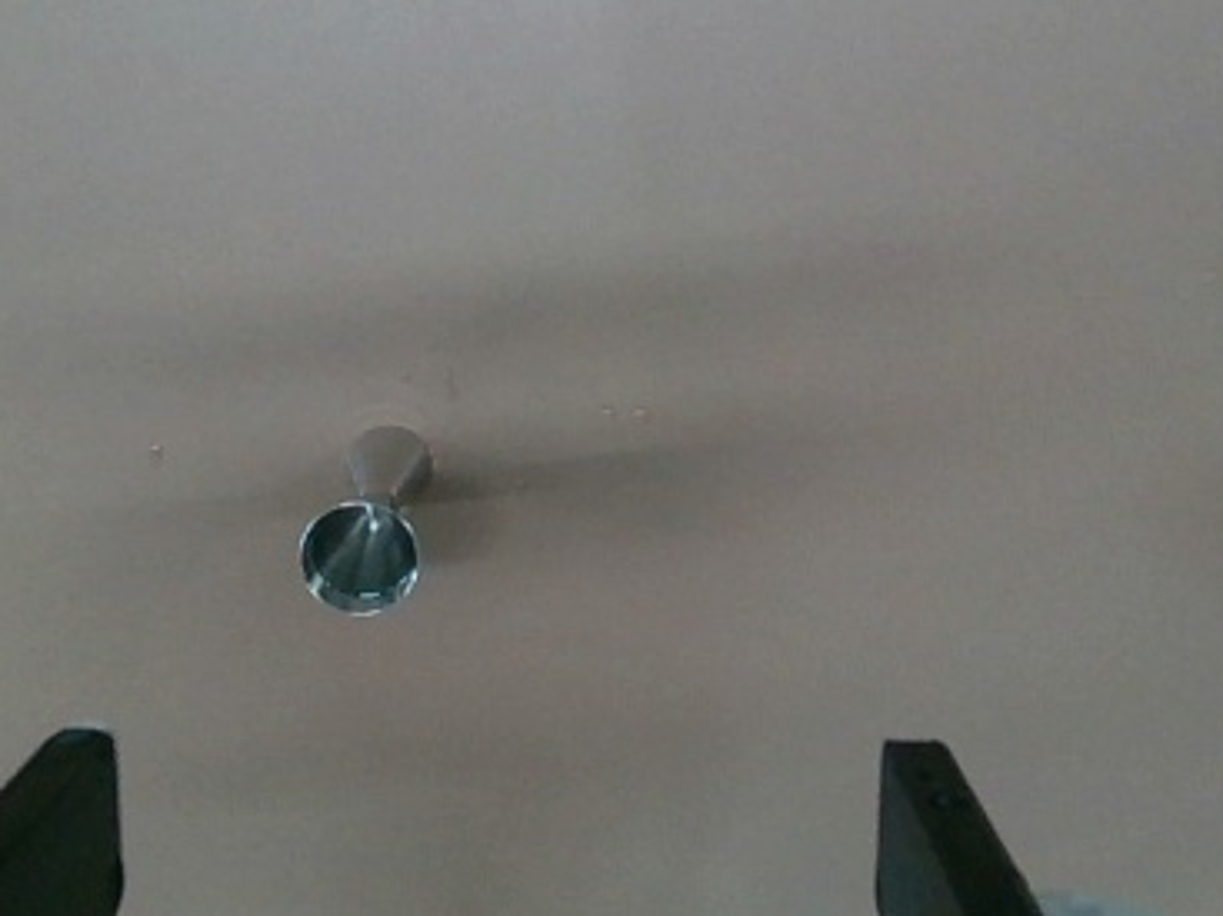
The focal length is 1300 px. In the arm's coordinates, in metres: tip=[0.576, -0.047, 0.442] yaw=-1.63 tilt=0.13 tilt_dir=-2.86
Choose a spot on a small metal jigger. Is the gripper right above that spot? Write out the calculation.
Small metal jigger: pixel (368, 537)
Where the gripper would land: (523, 203)
Error right in the picture ~ -0.067 m
Error up in the picture ~ -0.122 m
Picture right, in the arm's axes = (cos(yaw), sin(yaw)) = (cos(-1.63), sin(-1.63)) = (-0.059, -0.998)
Picture up, in the arm's axes = (-sin(yaw), cos(yaw)) = (0.998, -0.059)
Move = error right * picture right + error up * picture up = -0.067 * (-0.059, -0.998) + (-0.122) * (0.998, -0.059) = (-0.118, 0.074) m
New position = tip + move = (0.576, -0.047) + (-0.118, 0.074) = (0.458, 0.027) m
Distance to move = sqrt((-0.118)**2 + 0.074**2) = 0.139 m
Lined up (within 0.02 m)? 0.139 >= 0.02, so no
